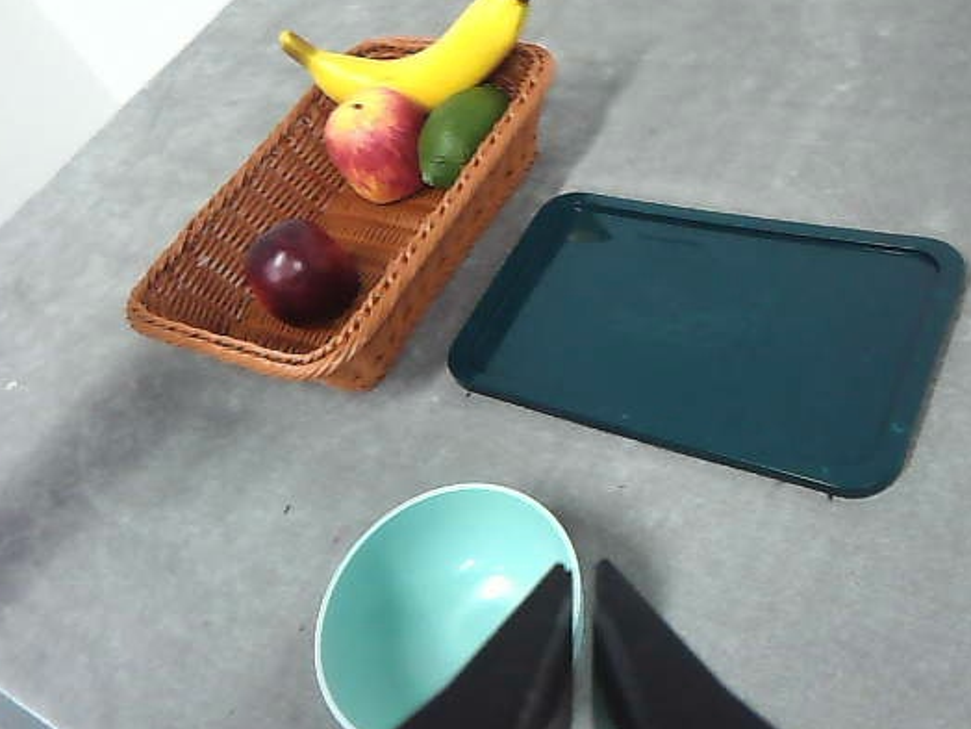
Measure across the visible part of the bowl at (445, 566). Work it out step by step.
True size ≈ 12.5 cm
Edges: (315, 659), (568, 538)
Size in pixels = √((568 − 315)² + (659 − 538)²) = 280 px
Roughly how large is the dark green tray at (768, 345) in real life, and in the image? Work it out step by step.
True size ≈ 26.6 cm
Edges: (506, 260), (929, 379)
Size in pixels = √((929 − 506)² + (379 − 260)²) = 439 px
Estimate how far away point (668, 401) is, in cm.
44.8
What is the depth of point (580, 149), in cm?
59.7
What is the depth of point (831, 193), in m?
0.506
